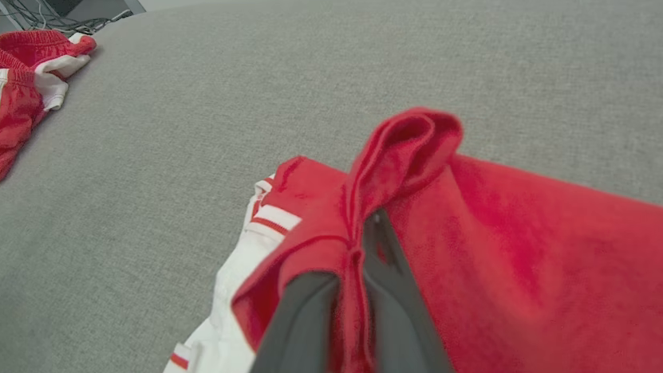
distance camera the surface at (175,160) 29.0 cm
How far does the camera sit from the surface at (67,297)? 25.3 cm
Which is at a greater distance from the camera, the surface at (364,98) or the surface at (384,187)? The surface at (364,98)
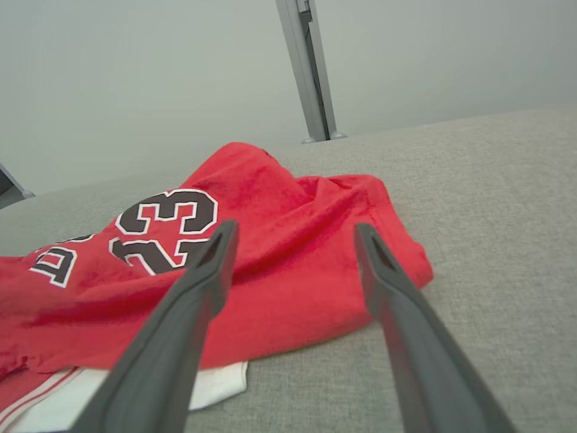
distance camera the surface at (297,403) 14.2 cm
How far does the camera sit from the surface at (155,178)? 42.0 cm
Which is at a greater distance from the camera, the surface at (465,153) or the surface at (415,216)? The surface at (465,153)
